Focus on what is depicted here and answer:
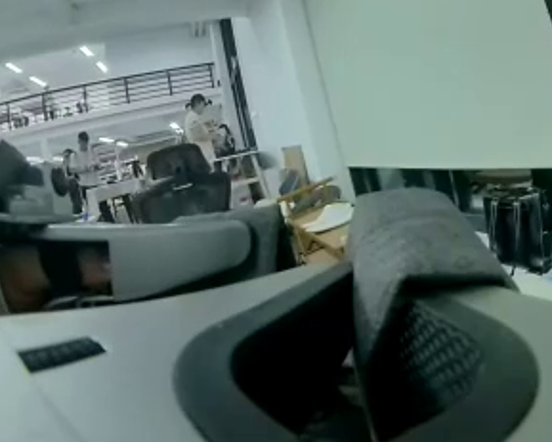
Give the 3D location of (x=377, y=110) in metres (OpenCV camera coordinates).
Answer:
(0.552, -0.603, 1.458)

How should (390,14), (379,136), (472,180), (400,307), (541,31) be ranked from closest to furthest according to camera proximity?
1. (400,307)
2. (541,31)
3. (390,14)
4. (472,180)
5. (379,136)

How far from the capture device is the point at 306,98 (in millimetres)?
1992

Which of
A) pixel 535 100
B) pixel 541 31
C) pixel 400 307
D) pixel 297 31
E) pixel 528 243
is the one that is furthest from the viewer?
pixel 297 31

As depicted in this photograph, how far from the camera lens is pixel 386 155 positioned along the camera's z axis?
1.542 meters

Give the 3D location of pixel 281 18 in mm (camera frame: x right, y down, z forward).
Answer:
(-36, -1487, 1841)

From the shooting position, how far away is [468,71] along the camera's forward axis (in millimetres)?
792

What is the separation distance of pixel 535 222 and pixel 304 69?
180.6cm

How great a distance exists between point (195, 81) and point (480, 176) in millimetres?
4724

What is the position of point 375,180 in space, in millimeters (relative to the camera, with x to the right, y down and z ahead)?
(768, -291, 2183)

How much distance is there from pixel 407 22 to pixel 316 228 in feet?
3.319

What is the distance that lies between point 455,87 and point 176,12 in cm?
294.8

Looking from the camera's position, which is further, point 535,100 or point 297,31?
point 297,31

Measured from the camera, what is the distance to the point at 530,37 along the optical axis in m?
0.514

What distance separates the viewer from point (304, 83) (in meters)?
1.963

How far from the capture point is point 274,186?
10.399 feet

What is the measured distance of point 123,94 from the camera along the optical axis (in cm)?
453.1

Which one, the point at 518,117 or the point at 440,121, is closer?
the point at 518,117

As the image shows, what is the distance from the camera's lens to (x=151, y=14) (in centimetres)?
251.4

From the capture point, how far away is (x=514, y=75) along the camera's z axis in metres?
0.629

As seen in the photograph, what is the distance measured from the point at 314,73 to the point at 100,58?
4.274m

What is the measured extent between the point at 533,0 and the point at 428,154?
0.820 metres

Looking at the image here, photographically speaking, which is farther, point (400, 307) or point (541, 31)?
point (541, 31)
